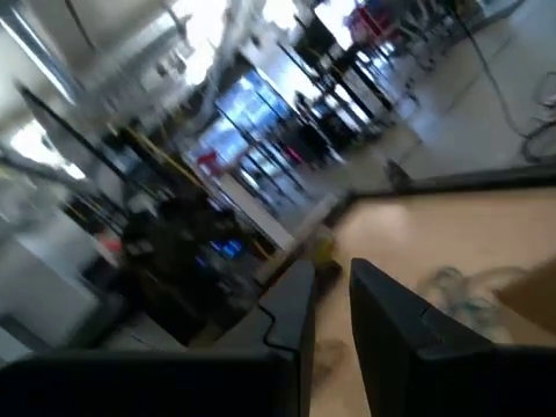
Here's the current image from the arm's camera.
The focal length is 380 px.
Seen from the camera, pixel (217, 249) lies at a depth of 65.1 centimeters.
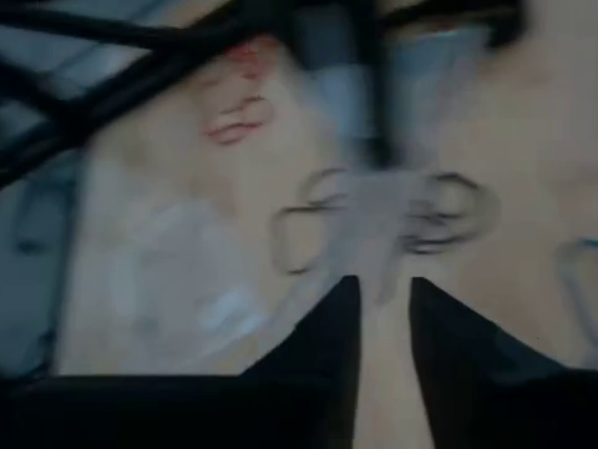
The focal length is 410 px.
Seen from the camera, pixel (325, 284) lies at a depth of 32.5 centimeters.
